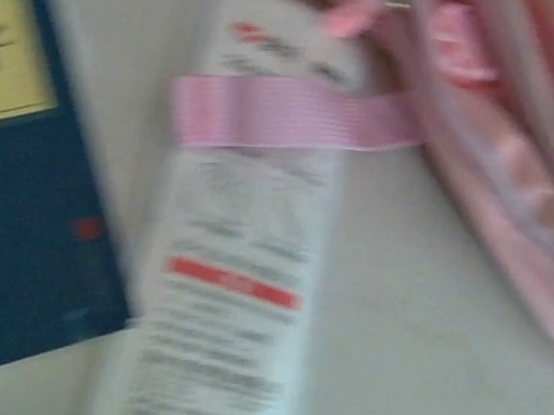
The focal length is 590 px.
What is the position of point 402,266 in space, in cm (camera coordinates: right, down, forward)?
(5.4, 2.6, 26.2)

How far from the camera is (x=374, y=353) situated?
24.8cm

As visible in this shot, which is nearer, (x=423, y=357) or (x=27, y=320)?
(x=27, y=320)

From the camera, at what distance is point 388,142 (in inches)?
10.35

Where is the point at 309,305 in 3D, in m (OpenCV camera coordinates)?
(0.013, 0.039, 0.235)

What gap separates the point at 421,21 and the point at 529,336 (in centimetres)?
16.0

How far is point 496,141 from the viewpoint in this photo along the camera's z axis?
0.23 metres

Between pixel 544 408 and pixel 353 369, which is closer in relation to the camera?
pixel 353 369

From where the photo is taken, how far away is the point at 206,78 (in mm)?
217

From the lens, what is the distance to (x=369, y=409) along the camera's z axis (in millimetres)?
242

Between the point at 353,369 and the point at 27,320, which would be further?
the point at 353,369

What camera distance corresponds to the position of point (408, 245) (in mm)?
266

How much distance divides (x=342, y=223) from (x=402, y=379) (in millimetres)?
72

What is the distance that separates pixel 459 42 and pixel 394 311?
0.11 meters

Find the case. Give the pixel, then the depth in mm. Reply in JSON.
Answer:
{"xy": [208, 339], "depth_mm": 209}

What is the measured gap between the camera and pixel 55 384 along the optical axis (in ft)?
0.61

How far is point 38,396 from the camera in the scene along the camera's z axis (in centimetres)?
18.2

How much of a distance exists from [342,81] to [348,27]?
0.072ft

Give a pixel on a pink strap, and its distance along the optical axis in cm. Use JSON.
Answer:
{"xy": [290, 112], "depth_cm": 23.3}
